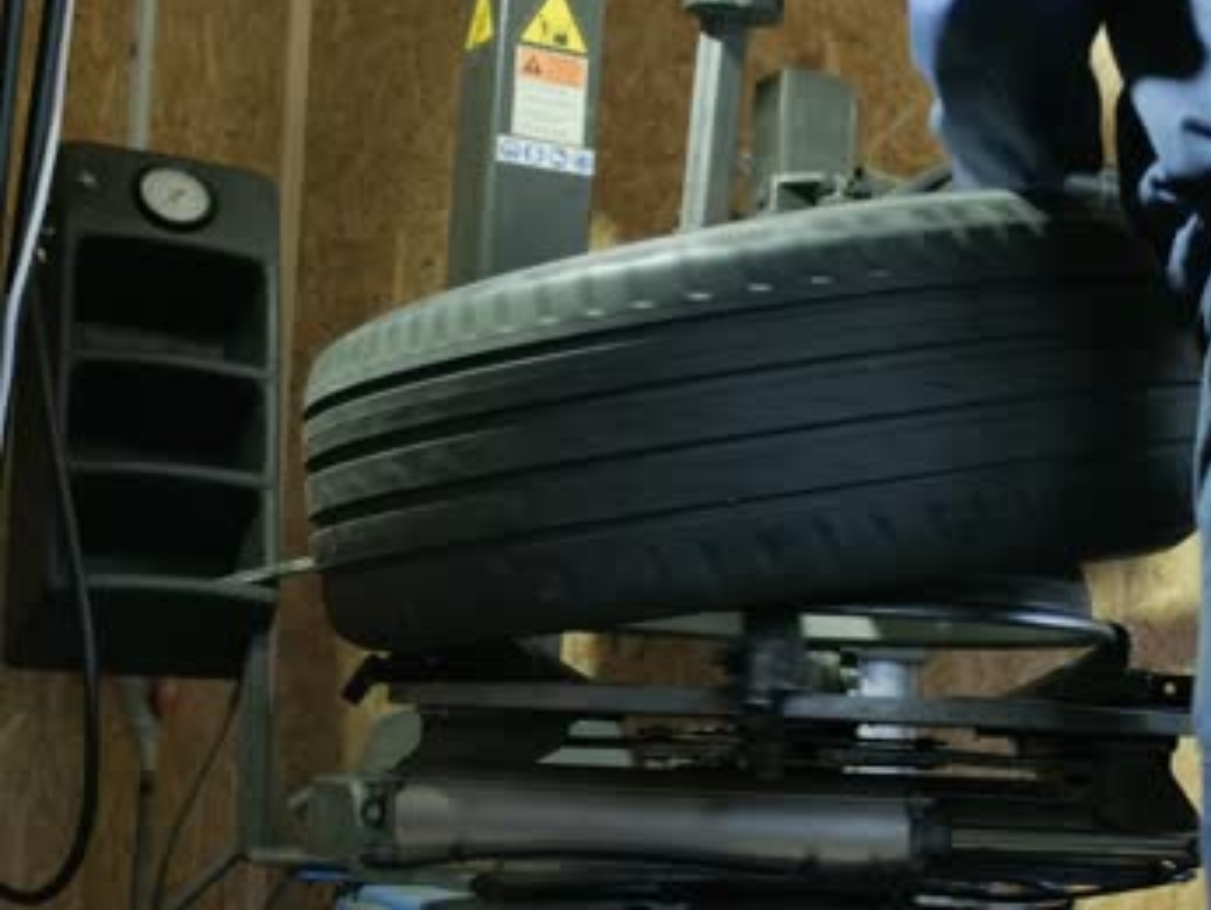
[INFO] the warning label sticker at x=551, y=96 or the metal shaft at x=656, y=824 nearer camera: the metal shaft
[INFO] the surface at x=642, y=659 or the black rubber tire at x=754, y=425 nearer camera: the black rubber tire at x=754, y=425
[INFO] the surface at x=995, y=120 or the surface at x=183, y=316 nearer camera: the surface at x=995, y=120
